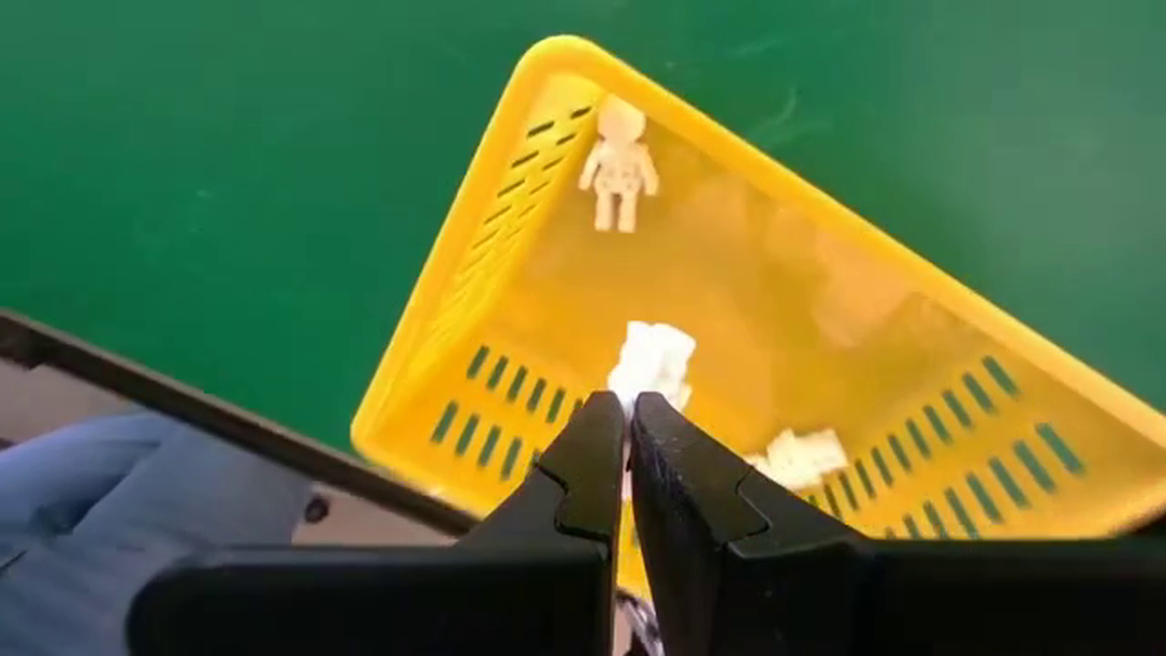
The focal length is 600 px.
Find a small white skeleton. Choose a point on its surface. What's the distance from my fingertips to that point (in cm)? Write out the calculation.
Where the fingertips would meet: pixel (636, 426), depth: about 10.9 cm
Small white skeleton: pixel (616, 170), depth: about 14.5 cm
Forward = object depth - fingertip depth = 14.5 - 10.9 = 3.6 cm
Right of the fingertips: about -0.1 cm
Down from the fingertips: about -5.6 cm
Distance = sqrt(forward^2 + right^2 + down^2) = sqrt(3.6^2 + (-0.1)^2 + (-5.6)^2) = 6.7 cm
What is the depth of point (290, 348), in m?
0.213
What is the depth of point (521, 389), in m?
0.183
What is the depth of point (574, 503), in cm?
6.6
